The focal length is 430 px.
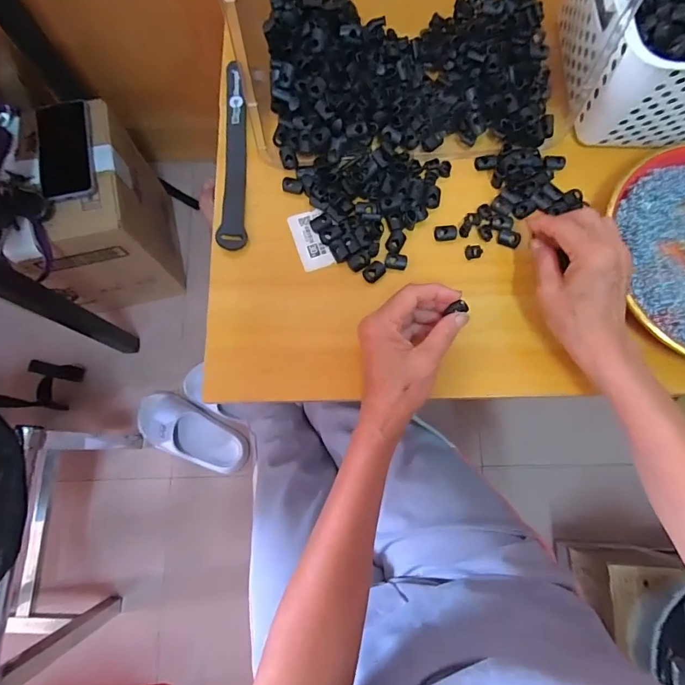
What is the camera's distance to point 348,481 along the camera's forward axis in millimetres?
320

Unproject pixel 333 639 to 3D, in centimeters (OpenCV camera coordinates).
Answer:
(-0.6, 20.3, 29.8)

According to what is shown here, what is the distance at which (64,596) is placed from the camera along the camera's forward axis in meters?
0.785

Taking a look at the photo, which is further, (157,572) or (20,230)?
(157,572)

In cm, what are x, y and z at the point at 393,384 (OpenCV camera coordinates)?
(3.9, 3.2, 32.3)

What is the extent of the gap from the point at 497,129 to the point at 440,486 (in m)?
0.379

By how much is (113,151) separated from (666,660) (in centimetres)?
107.9

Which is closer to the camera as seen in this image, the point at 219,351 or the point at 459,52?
the point at 219,351

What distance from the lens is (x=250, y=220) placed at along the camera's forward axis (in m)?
0.413

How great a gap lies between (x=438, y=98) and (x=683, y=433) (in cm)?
36.7

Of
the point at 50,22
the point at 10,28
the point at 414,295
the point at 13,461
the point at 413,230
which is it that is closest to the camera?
the point at 414,295

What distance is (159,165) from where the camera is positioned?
97.0 centimetres

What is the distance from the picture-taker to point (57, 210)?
65.2 centimetres

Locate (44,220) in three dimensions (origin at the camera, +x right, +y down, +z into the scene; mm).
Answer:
(-437, -180, 649)

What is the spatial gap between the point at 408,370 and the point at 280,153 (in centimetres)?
24.7

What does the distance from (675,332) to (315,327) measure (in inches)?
12.69

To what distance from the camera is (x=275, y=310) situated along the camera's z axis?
39.4 cm

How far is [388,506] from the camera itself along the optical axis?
482 millimetres

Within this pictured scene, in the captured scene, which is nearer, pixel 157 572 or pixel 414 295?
pixel 414 295

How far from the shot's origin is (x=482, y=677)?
275 millimetres

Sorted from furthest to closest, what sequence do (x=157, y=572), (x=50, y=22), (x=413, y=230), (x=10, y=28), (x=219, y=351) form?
(x=157, y=572)
(x=50, y=22)
(x=10, y=28)
(x=413, y=230)
(x=219, y=351)

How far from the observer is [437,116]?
0.428m

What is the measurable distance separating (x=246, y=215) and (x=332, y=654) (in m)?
0.362
